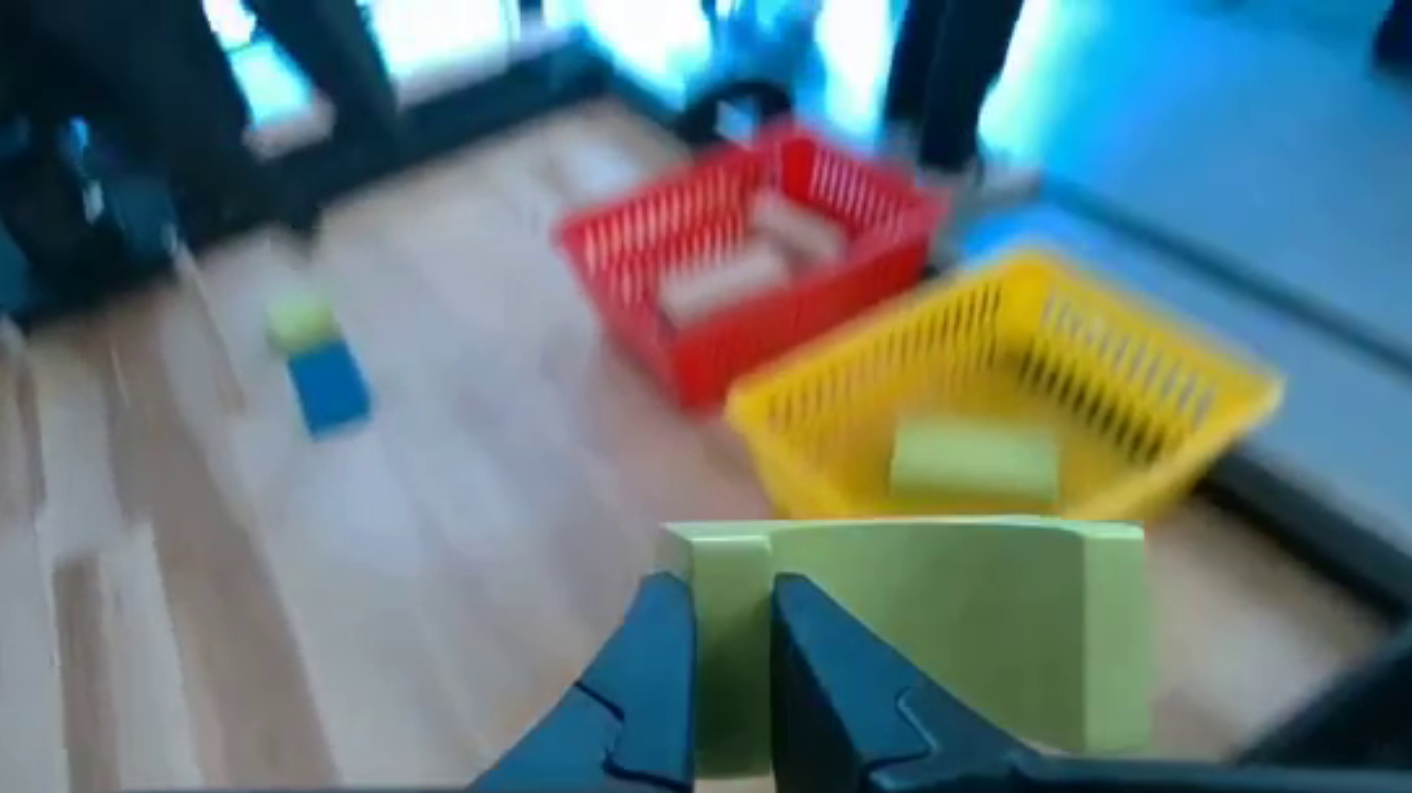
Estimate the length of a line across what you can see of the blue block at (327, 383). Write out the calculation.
Physical span ≈ 3.9 cm
Edge pixels: (315, 350), (343, 425)
Span in the image = √((343 − 315)² + (425 − 350)²) = 80 px
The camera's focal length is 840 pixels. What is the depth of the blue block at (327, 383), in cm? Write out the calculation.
Distance = focal length × physical span ÷ span in the image = 840 × 3.9 ÷ 80 = 41.0 cm
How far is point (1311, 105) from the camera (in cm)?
193.3
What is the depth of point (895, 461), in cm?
32.7
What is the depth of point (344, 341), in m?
0.416
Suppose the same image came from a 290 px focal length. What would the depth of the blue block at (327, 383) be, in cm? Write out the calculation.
Distance = focal length × physical span ÷ span in the image = 290 × 3.9 ÷ 80 = 14.1 cm
